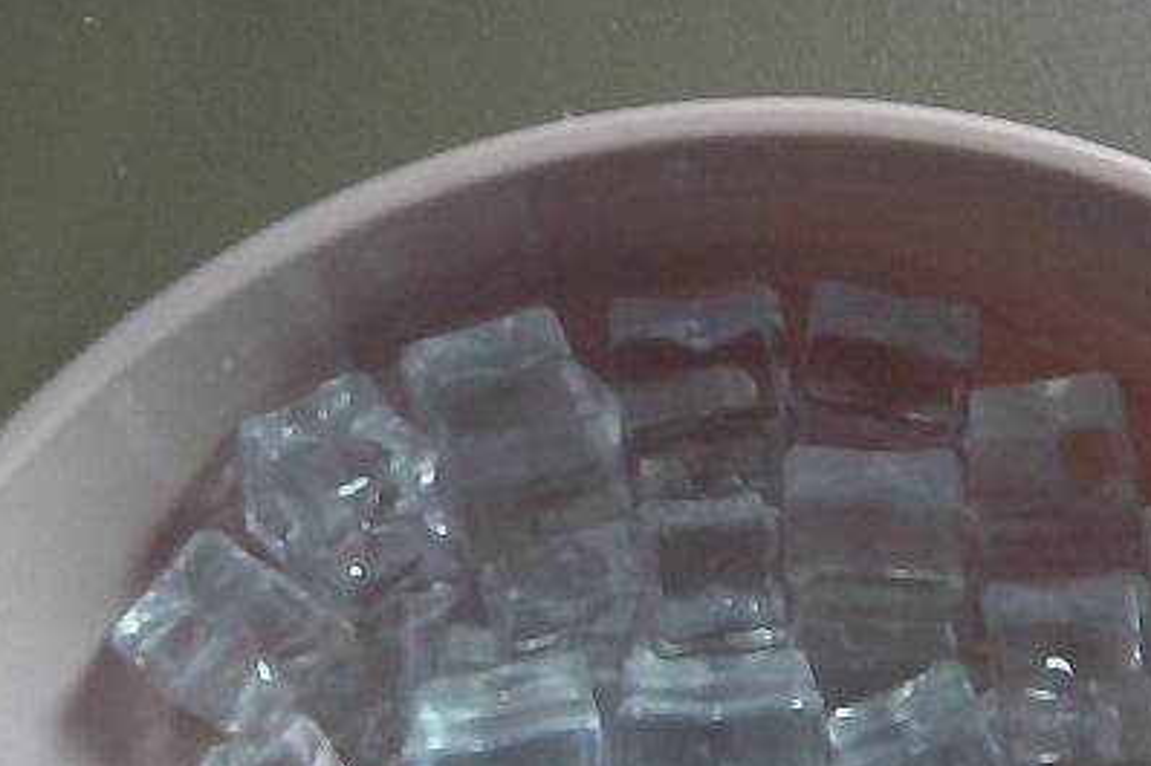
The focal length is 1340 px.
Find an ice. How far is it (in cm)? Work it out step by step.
Position in the image: (721, 744)
Edge pixels: (620, 764), (823, 759)
Apparent span = √((823 − 620)² + (764 − 759)²) = 203 px
Physical span ≈ 2.5 cm
Depth = focal length × physical span ÷ apparent span = 1340 × 2.5 ÷ 203 = 16.5 cm
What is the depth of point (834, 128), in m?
0.123
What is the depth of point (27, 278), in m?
0.217
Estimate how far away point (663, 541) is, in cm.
17.1
